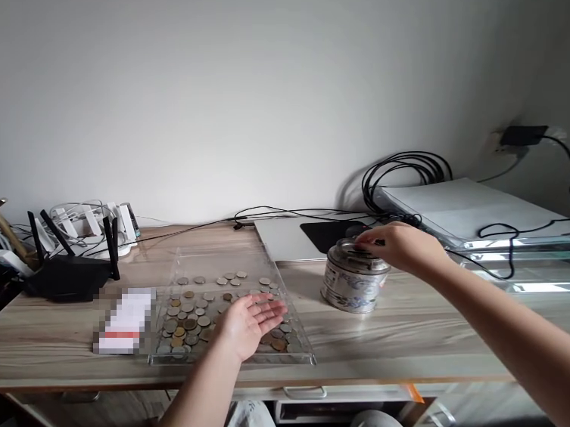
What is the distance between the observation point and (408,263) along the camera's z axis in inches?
15.48

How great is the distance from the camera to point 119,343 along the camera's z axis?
1.177 ft

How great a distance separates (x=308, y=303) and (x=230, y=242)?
30.0cm

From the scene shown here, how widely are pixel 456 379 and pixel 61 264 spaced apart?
80.5 cm

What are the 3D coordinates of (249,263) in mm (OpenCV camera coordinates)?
(-94, 167, 633)

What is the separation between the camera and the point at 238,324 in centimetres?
36.7

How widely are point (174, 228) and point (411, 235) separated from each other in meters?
0.683

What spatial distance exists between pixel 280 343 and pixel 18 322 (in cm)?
52.1

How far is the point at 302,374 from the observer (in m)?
0.395

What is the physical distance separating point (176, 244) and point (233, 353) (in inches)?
18.19

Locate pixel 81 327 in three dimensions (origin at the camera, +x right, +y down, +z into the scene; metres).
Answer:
(-0.385, 0.301, 0.384)

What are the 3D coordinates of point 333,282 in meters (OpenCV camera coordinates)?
(0.076, 0.162, 0.502)

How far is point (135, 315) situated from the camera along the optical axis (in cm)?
43.6

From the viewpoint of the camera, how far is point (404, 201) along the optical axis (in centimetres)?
87.6

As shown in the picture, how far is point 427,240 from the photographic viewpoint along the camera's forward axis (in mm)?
410

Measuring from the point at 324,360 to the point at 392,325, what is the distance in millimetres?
166

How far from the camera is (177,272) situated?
0.566 metres

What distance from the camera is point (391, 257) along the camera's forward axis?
414 millimetres
